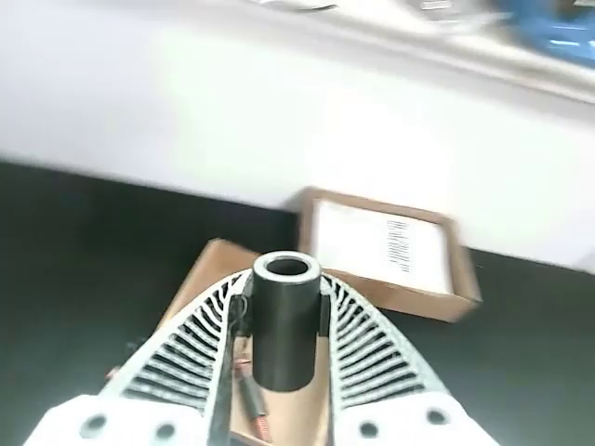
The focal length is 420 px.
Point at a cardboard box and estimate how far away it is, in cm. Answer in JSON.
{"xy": [206, 265], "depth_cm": 42.2}
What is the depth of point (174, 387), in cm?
8.2
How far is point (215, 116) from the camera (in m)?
0.431
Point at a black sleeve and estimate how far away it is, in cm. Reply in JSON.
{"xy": [285, 325], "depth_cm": 11.9}
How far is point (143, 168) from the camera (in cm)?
49.2
